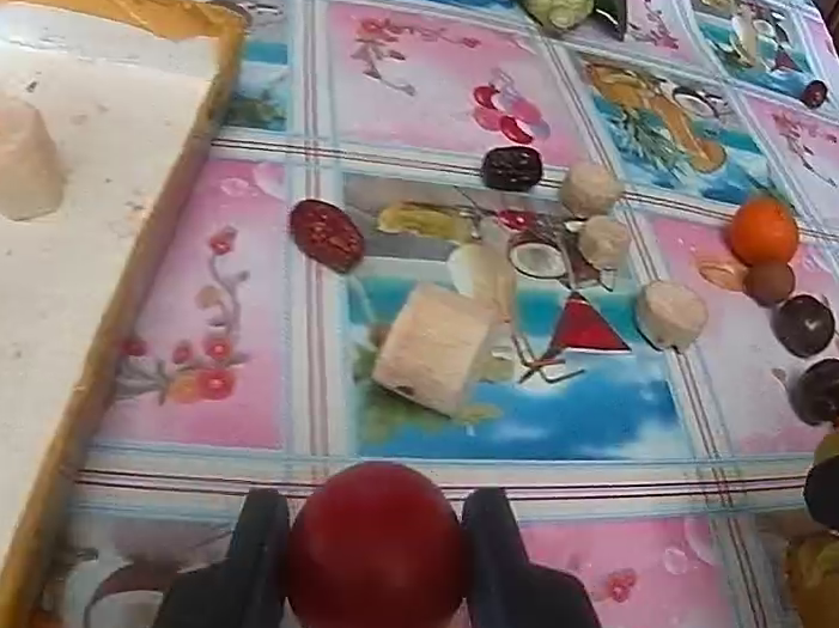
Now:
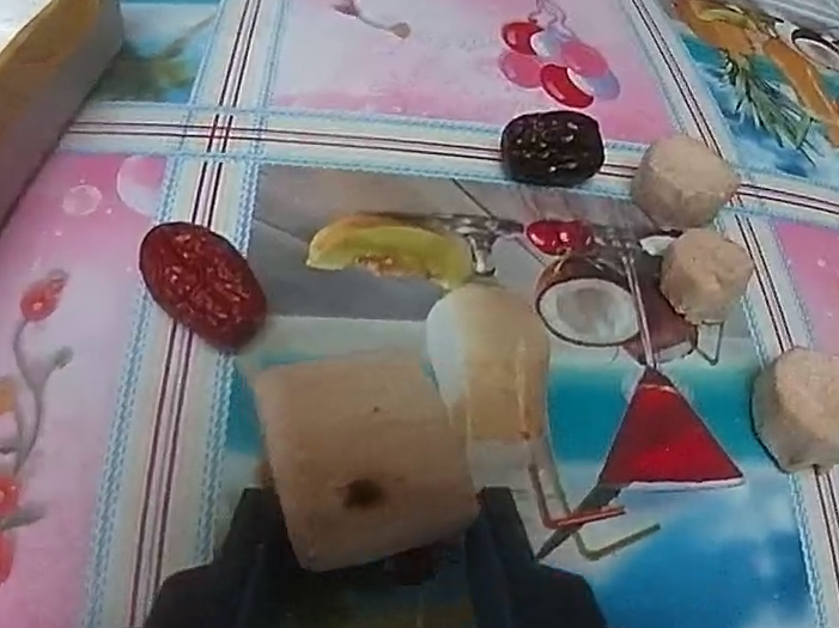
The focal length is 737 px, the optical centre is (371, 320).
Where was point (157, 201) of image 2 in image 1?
[283, 190]
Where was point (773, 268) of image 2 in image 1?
[647, 240]
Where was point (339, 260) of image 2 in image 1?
[396, 227]
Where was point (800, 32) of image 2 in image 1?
[679, 89]
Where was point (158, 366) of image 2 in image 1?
[303, 281]
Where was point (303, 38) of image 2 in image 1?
[348, 92]
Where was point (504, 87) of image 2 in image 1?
[477, 130]
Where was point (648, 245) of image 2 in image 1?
[569, 226]
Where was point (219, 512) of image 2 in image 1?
[351, 357]
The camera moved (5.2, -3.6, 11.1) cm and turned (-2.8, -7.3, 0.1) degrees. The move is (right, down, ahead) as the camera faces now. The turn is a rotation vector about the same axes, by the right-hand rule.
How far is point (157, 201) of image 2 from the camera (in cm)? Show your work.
In image 1: (283, 190)
Lens distortion: too large to triangulate
Depth ~ 16.7 cm
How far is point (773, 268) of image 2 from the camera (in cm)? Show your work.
In image 1: (647, 240)
Lens distortion: too large to triangulate
Depth ~ 18.0 cm
